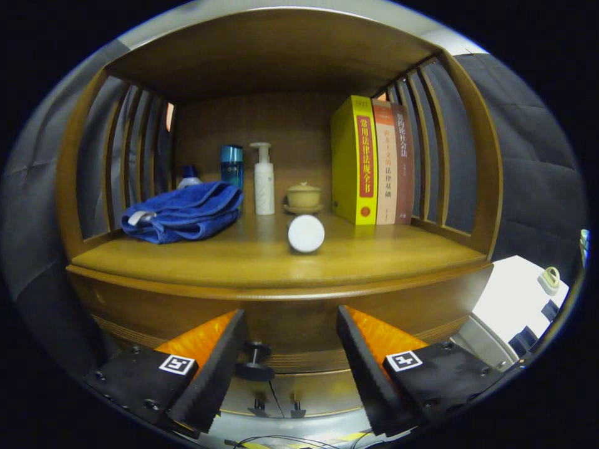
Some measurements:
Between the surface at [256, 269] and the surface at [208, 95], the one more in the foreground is the surface at [256, 269].
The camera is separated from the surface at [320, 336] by 14.9 centimetres.
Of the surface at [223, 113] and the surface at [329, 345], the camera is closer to the surface at [329, 345].
